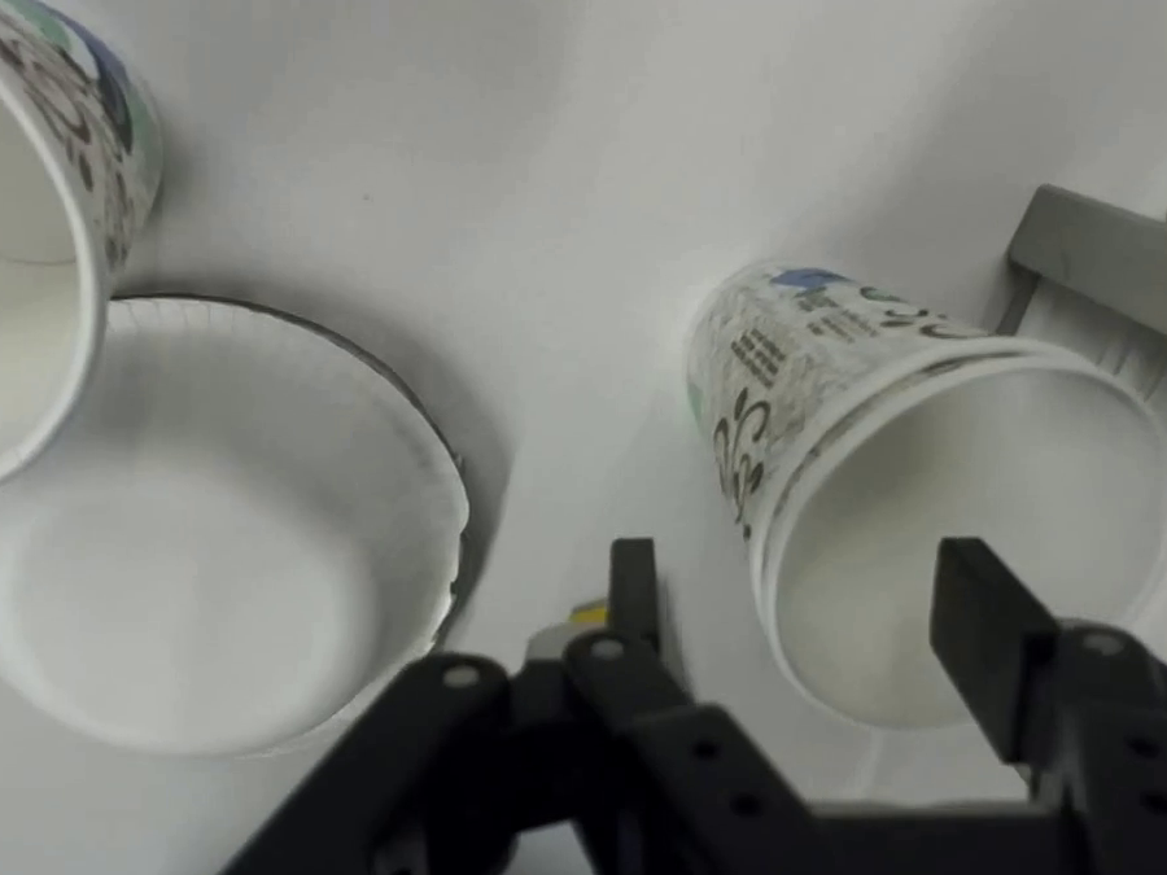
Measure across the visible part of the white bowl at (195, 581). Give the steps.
True size ~ 12.8 cm
Edges: (54, 717), (375, 362)
Size in the image = sqrt((375 - 54)**2 + (717 - 362)**2) = 479 px
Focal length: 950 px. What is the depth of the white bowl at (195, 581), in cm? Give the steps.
Depth = focal length * true size / size in the image = 950 * 12.8 / 479 = 25.4 cm
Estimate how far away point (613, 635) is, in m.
0.13
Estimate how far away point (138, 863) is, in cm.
34.3
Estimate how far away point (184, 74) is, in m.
0.23
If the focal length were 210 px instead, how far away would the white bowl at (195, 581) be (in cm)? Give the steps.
Depth = focal length * true size / size in the image = 210 * 12.8 / 479 = 5.6 cm
